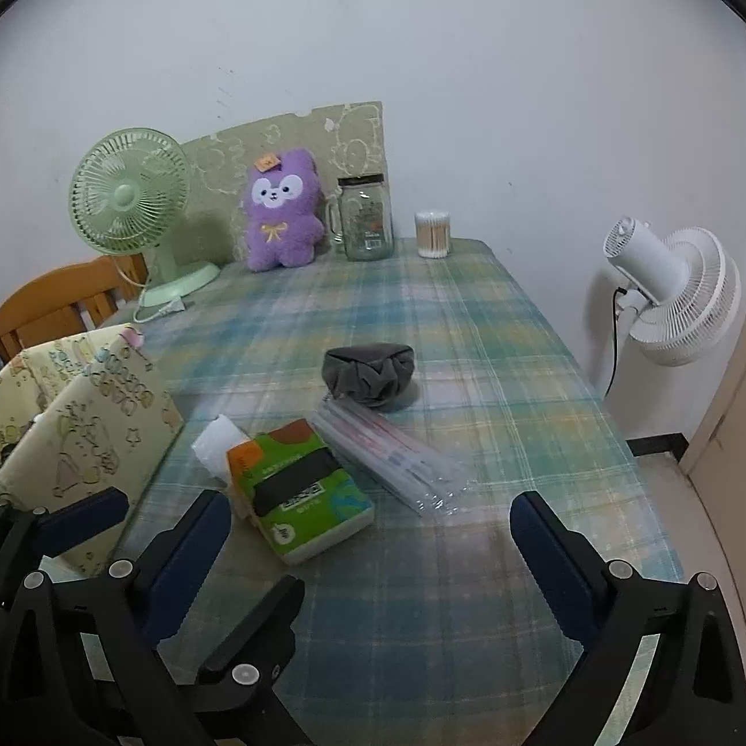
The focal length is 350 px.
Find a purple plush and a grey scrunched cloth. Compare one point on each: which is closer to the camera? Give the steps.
Purple plush: pixel (281, 198), depth ≈ 50.2 cm
Grey scrunched cloth: pixel (370, 374), depth ≈ 21.7 cm
Comparison: 21.7 < 50.2
Closer: grey scrunched cloth
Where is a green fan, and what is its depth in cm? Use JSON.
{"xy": [128, 190], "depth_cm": 36.8}
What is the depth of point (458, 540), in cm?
16.9
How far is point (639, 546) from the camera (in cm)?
14.0
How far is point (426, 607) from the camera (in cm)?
14.3
